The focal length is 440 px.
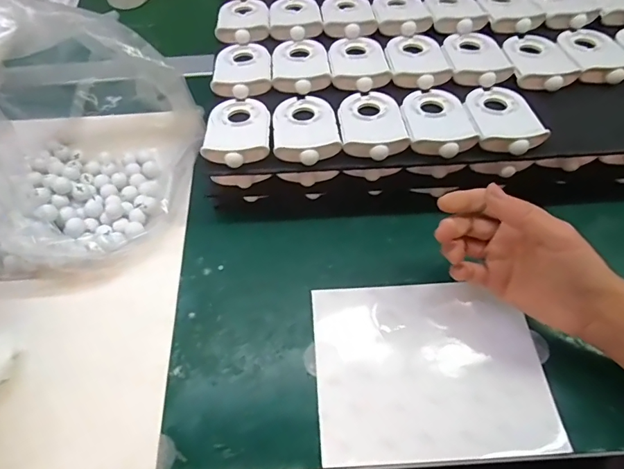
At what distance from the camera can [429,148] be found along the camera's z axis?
382 mm

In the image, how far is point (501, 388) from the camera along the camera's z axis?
330 mm

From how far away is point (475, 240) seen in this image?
35.6cm

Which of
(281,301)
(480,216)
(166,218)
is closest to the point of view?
(480,216)

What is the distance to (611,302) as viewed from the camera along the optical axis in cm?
28.8

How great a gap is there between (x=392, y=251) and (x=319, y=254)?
6.8cm

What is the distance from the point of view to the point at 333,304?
0.374 metres

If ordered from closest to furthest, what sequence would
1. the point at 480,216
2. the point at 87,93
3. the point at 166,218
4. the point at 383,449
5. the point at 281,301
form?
the point at 383,449, the point at 480,216, the point at 281,301, the point at 166,218, the point at 87,93

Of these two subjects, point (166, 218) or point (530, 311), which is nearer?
point (530, 311)

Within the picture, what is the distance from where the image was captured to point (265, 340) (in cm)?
36.4

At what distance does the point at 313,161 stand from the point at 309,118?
58 mm

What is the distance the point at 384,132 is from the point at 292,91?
0.357 feet

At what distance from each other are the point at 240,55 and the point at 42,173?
0.237m

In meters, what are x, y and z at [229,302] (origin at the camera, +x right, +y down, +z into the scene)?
(-0.072, 0.059, 0.384)

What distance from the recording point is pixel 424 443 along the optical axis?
0.312 metres

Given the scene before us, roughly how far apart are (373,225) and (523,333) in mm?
158

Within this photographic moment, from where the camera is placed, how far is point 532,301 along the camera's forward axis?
1.071 ft

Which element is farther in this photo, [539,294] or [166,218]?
[166,218]

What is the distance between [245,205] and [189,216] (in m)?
0.058

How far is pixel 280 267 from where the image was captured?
401 mm

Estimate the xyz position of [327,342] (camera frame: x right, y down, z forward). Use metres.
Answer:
(0.013, 0.087, 0.357)

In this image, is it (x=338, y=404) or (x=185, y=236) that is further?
(x=185, y=236)

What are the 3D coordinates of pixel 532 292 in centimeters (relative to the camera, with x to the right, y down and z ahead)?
(16.0, 4.2, 32.1)
